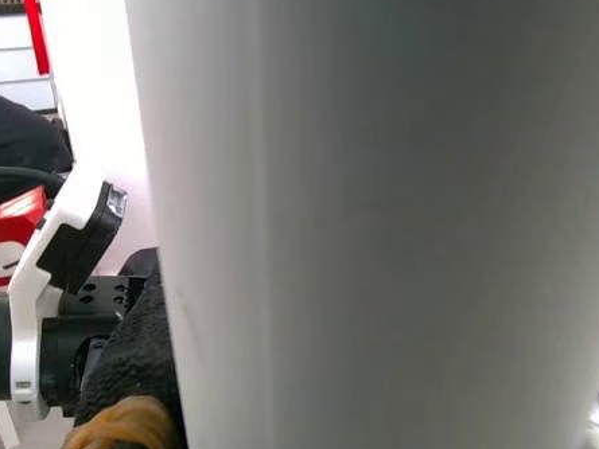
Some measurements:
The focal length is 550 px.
<question>How far is the point at (351, 144) from where the picture was taken (inches)? A rough figure will do.</question>
<answer>2 inches</answer>
<question>How far does the camera sit from the point at (407, 192) (inches)? A rough figure will do.</question>
<answer>2 inches</answer>
<question>What's the distance to the point at (152, 47) from the camera position (inches)? A rough figure will do.</question>
<answer>2 inches</answer>
<question>Report the depth value at the point at (2, 335). I need it in inches. A rough figure will do.</question>
<answer>9 inches</answer>
<question>Roughly how far is the point at (407, 192) from the point at (2, 335) in the actual scene (inches)? A rough figure will do.</question>
<answer>9 inches</answer>
